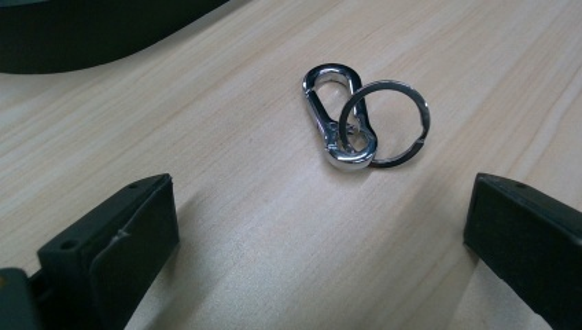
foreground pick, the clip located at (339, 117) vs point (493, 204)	point (493, 204)
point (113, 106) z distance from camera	12.1 centimetres
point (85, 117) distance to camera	11.8 centimetres
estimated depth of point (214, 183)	10.6 centimetres
